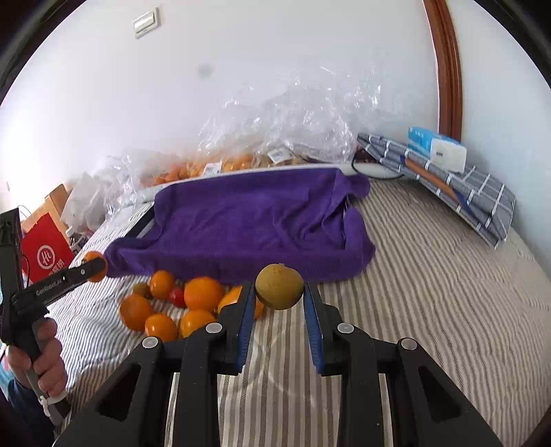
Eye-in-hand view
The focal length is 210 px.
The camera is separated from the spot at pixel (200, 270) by 216 millimetres.
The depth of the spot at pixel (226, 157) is 456 millimetres.
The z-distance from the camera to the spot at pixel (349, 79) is 393 millimetres.
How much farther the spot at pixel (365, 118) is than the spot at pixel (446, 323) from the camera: 213 millimetres.
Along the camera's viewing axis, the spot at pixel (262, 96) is 436 millimetres out.
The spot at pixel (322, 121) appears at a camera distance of 373 millimetres.
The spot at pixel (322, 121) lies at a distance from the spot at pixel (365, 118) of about 88 millimetres.
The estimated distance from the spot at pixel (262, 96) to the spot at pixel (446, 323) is 549 millimetres.
